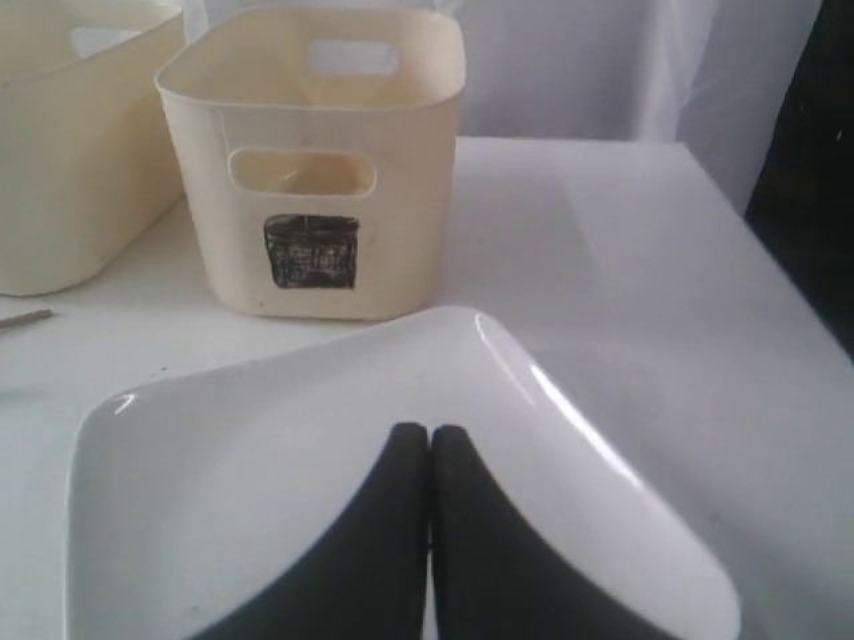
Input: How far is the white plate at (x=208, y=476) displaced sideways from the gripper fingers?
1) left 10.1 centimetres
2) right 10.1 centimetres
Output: 1
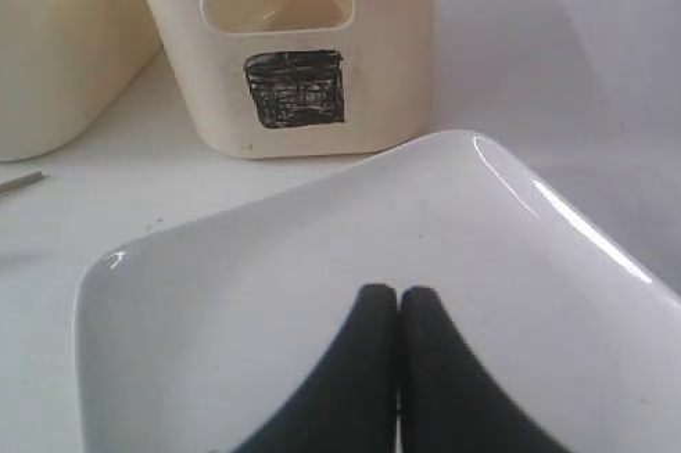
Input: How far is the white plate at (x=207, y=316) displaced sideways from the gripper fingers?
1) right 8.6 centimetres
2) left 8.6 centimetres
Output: 2
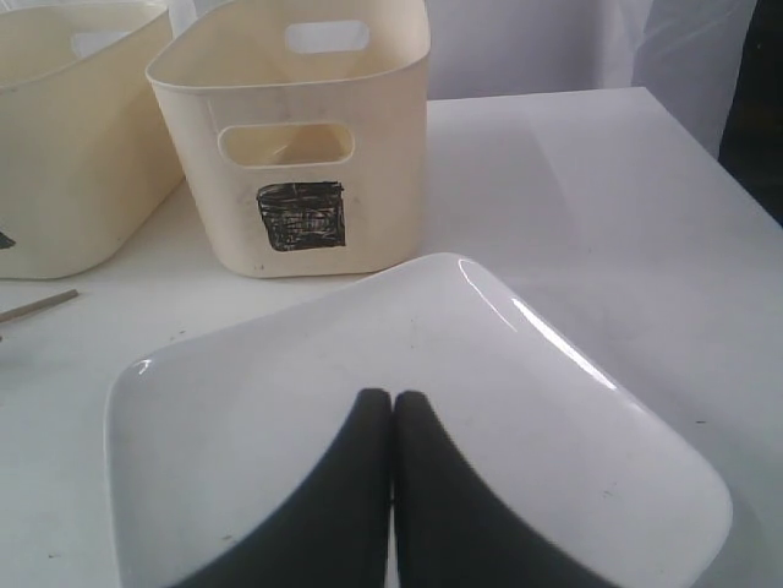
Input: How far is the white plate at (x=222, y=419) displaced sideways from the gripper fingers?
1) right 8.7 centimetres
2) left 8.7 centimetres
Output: 2
